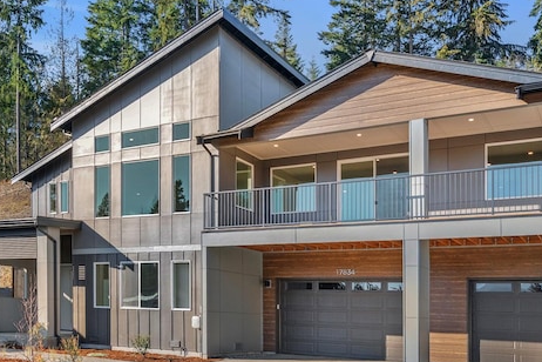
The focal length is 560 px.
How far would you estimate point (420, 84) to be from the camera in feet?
42.5

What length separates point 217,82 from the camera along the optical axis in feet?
51.8

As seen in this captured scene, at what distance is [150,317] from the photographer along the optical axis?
15.7m

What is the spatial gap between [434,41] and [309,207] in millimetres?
20400

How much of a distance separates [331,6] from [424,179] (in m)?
26.2

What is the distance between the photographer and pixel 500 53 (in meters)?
31.5

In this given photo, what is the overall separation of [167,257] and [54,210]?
18.7 ft

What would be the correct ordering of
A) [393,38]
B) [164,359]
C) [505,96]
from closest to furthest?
[505,96]
[164,359]
[393,38]

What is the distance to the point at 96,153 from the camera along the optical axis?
17.6 m

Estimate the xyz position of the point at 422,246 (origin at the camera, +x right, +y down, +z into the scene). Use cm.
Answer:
(340, 146, 1225)

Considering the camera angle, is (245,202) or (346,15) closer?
(245,202)

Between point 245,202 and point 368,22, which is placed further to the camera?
point 368,22

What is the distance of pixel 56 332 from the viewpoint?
16715 millimetres

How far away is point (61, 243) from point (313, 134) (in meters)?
10.1

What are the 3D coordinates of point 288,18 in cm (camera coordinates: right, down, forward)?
(100, -927, 3223)

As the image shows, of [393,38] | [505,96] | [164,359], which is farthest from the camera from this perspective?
[393,38]

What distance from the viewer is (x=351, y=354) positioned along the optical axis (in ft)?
49.8

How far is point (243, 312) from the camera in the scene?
15790 mm

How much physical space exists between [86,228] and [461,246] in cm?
1107

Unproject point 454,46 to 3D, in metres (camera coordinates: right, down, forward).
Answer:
(10.44, -7.63, 31.41)

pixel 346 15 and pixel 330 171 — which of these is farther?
pixel 346 15

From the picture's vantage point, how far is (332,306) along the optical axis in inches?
617

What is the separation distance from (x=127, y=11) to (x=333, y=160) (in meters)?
29.5
